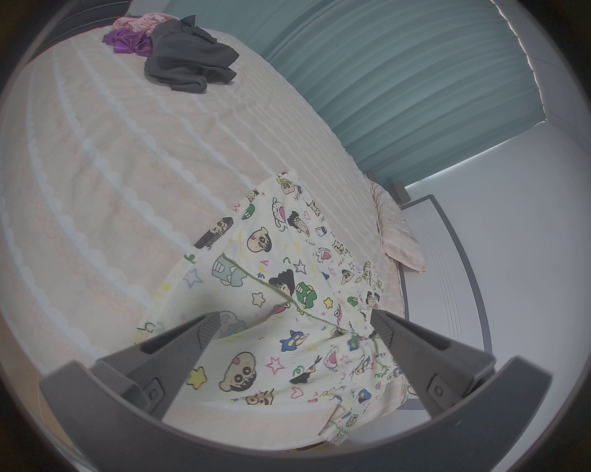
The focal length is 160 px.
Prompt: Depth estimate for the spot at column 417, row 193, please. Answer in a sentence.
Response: The image puts the spot at column 417, row 193 at a depth of 49.3 inches.

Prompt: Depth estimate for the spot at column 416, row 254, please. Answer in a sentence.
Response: The image puts the spot at column 416, row 254 at a depth of 32.5 inches.

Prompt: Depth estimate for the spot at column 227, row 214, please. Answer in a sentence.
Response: The image puts the spot at column 227, row 214 at a depth of 8.7 inches.

